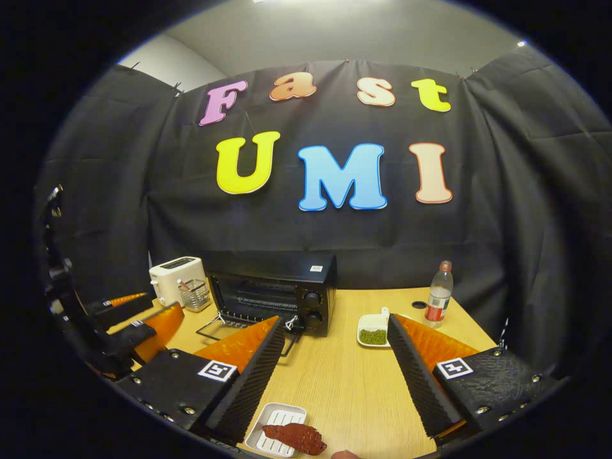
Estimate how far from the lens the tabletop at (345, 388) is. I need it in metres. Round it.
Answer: Maybe 0.27 m.
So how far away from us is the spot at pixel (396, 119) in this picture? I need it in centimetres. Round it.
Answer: Around 70 cm.
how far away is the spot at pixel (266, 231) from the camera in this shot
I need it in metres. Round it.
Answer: Its depth is about 0.83 m.
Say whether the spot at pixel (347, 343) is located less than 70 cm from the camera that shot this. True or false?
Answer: True.
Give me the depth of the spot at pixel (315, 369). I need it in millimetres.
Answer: Estimated at 335 mm.
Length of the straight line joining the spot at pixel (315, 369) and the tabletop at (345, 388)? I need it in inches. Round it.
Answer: Around 3 in.
